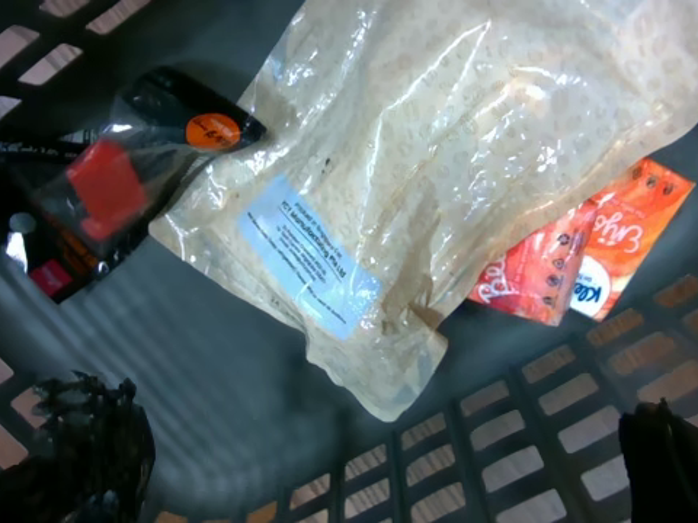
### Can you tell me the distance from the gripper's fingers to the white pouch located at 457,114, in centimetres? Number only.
12.3

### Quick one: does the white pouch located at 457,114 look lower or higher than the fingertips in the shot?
higher

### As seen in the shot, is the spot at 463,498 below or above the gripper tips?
below

